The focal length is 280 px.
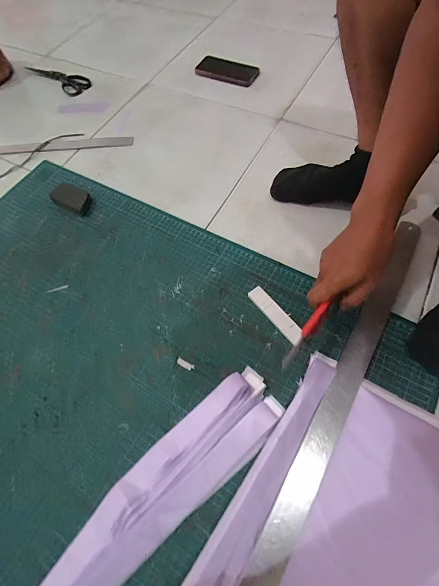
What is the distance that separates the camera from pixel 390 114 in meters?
0.309

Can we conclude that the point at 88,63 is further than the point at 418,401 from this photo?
Yes

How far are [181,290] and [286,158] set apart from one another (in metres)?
0.396

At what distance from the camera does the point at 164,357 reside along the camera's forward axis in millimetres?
438

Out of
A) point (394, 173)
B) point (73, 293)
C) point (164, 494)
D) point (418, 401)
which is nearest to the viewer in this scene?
point (394, 173)

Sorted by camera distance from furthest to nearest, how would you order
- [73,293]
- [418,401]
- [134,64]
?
[134,64] → [73,293] → [418,401]

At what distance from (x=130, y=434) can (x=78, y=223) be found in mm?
414

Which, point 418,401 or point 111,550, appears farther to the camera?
point 418,401

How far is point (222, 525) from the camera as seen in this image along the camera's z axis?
1.082 ft

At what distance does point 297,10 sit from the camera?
0.988 meters

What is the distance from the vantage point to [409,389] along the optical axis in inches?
15.62

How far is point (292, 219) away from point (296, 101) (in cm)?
36.8

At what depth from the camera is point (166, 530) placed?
0.340 meters

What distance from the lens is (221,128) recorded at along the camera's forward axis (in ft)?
2.183

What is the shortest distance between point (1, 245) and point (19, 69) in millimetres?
581

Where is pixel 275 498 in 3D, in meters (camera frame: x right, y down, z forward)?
(0.070, 0.255, 0.343)

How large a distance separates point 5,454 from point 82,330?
0.196m

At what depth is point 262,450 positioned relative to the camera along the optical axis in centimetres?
36.2

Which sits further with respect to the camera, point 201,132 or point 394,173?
point 201,132

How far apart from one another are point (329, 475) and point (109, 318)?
39.7cm

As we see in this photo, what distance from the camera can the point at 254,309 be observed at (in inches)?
18.39

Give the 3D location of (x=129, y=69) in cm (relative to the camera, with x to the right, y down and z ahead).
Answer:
(-24.2, -60.4, 74.6)

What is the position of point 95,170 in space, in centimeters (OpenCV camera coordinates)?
(-28.5, -28.2, 63.5)
